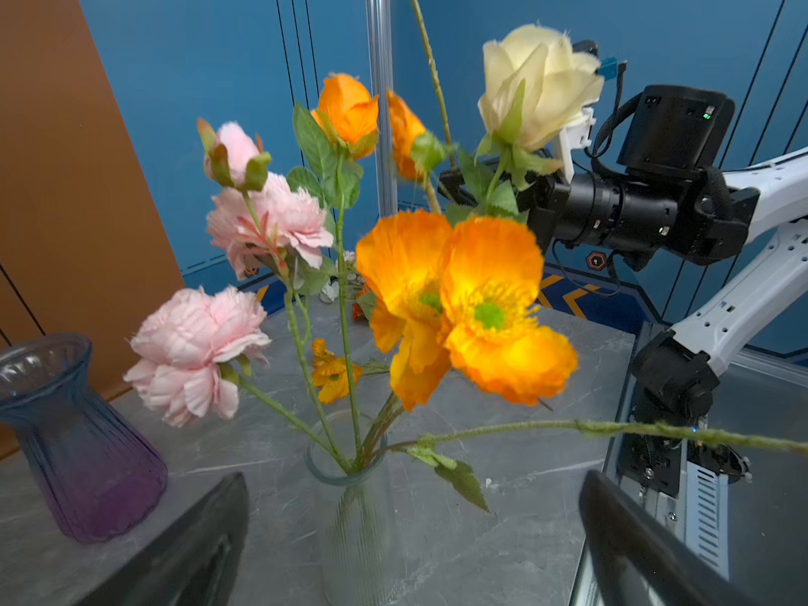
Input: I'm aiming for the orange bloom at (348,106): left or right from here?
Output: left
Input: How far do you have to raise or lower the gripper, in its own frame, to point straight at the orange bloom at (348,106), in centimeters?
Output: up 9.4 centimeters
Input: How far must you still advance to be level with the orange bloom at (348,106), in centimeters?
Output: approximately 28.4 centimeters
